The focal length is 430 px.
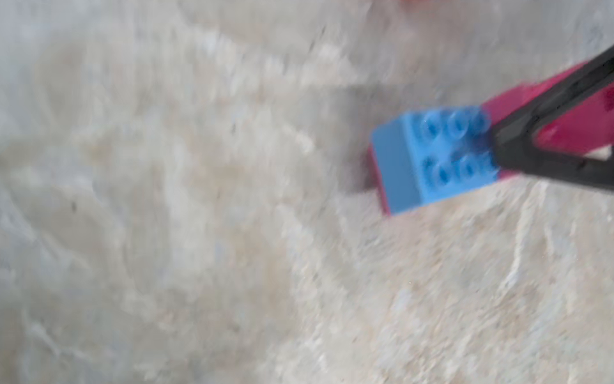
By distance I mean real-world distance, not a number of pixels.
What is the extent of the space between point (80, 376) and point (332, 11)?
0.542 ft

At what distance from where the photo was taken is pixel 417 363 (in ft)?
0.61

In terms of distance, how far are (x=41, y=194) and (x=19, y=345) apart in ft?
0.13

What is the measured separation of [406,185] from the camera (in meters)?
0.16

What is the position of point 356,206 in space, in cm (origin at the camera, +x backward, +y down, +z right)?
(-18.7, 0.7, 2.2)

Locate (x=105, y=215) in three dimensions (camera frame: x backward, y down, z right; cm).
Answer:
(-14.0, 0.8, -6.1)

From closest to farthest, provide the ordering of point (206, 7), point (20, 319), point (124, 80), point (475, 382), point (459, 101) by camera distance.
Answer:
point (20, 319) → point (124, 80) → point (206, 7) → point (475, 382) → point (459, 101)

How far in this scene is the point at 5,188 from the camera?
5.10 inches

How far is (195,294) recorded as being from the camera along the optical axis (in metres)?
0.15

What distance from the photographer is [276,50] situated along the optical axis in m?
0.18

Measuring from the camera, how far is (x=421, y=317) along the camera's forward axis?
192mm

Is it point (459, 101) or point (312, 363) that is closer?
point (312, 363)

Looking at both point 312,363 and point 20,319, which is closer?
point 20,319

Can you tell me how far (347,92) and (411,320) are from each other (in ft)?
0.33

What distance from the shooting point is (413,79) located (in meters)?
0.22

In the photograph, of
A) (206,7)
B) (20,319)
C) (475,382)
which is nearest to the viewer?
(20,319)

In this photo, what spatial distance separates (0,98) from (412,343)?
16.8 centimetres

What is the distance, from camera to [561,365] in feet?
0.78

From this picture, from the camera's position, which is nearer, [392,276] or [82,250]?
[82,250]

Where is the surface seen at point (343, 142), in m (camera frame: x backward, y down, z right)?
(-0.191, -0.019, 0.017)

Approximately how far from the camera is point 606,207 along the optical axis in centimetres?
29.7

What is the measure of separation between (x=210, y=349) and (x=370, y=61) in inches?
5.46

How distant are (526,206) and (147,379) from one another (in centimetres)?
22.1
